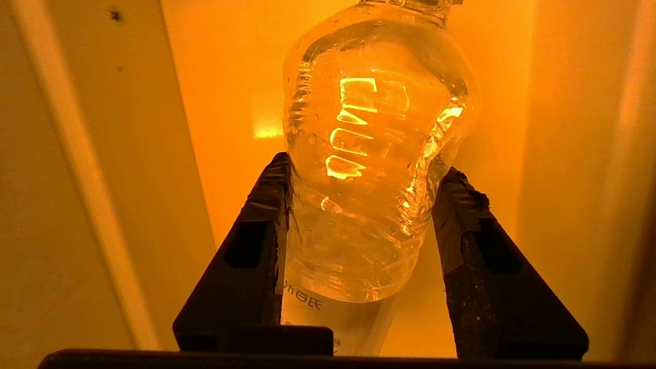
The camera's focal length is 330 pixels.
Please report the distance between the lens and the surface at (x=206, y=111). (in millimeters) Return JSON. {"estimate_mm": 181}
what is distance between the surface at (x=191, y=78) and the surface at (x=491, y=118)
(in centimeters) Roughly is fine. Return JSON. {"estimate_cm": 15}
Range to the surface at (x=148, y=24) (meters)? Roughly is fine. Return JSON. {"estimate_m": 0.16}
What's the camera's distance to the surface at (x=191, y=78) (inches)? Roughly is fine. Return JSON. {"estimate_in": 7}
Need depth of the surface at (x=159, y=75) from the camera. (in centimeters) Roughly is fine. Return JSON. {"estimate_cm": 17}
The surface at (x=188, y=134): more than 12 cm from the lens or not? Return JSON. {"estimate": true}
